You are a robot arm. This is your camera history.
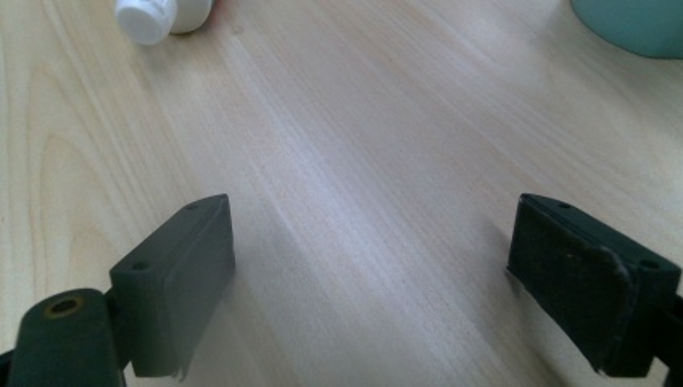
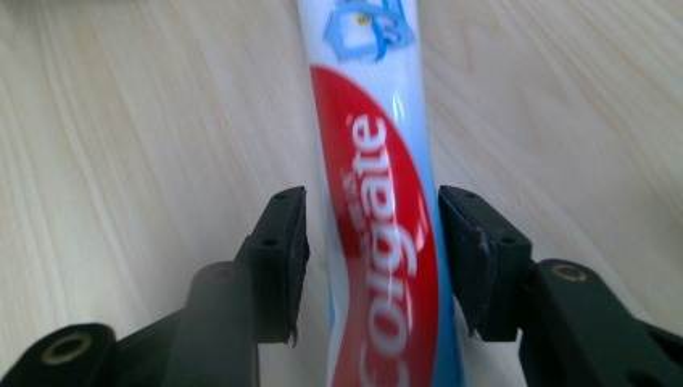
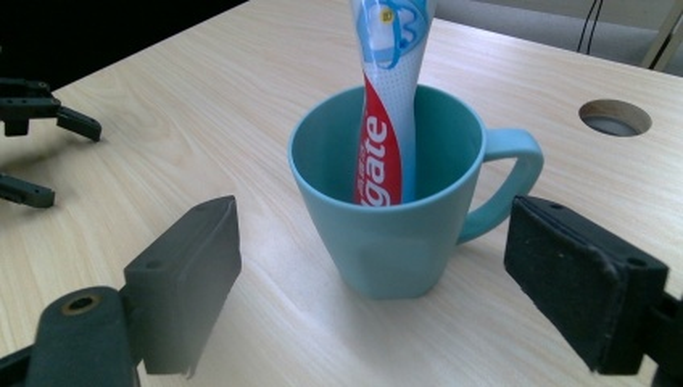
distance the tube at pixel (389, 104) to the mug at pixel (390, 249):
6.2 centimeters.
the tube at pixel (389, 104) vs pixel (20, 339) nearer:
The tube at pixel (389, 104).
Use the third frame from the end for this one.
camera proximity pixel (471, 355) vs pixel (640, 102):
Pixel (471, 355).
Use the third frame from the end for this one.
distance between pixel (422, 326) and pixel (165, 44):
15.4 centimeters.
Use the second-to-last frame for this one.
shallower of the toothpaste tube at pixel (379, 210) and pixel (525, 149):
The toothpaste tube at pixel (379, 210).
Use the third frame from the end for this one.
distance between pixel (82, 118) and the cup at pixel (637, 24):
21.4 centimeters.
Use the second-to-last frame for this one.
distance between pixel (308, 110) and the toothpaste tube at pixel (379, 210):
7.6 centimeters.
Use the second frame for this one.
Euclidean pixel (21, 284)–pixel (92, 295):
3.0 centimeters.
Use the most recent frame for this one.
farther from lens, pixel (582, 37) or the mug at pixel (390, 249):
Pixel (582, 37).
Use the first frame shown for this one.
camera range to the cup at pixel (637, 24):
13.1 centimeters.
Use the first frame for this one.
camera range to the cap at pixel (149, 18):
12.1 centimeters.
